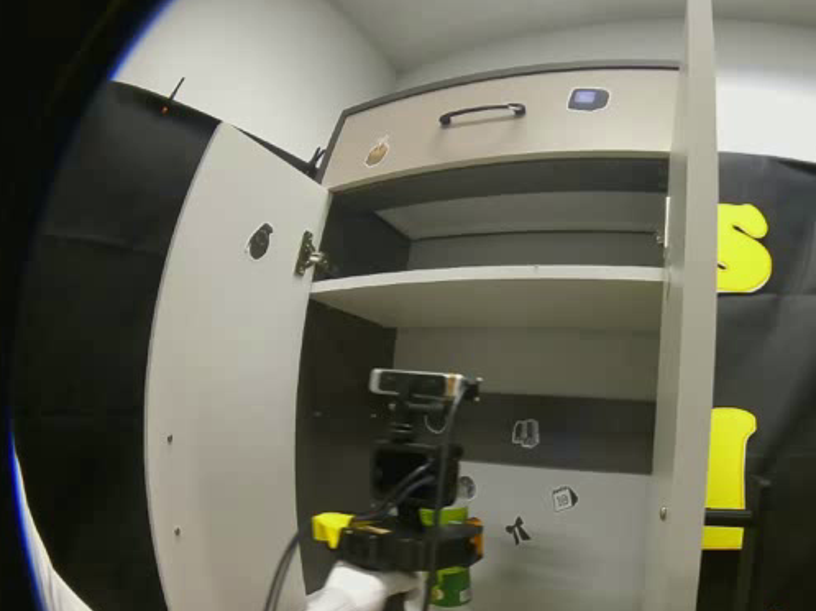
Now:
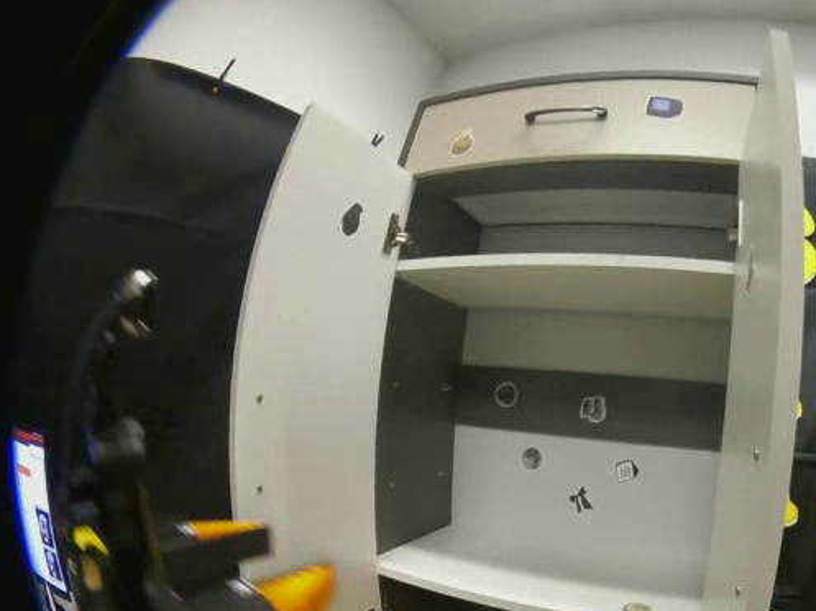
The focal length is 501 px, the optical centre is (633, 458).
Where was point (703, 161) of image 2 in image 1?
[628, 156]
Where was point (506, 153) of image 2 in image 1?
[420, 160]
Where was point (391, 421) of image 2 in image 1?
[313, 454]
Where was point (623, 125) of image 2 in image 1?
[542, 122]
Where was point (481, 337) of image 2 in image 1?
[410, 361]
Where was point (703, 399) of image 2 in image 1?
[638, 419]
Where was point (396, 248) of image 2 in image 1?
[310, 269]
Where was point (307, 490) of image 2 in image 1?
[224, 532]
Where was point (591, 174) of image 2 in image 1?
[513, 178]
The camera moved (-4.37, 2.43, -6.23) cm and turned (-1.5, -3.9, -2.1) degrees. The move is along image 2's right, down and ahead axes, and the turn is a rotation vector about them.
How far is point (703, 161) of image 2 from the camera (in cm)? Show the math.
Match in image 1: (628, 156)
Lens distortion: too large to triangulate
Estimated depth ≈ 48.8 cm
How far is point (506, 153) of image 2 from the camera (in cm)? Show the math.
Match in image 1: (420, 160)
Lens distortion: too large to triangulate
Estimated depth ≈ 51.5 cm
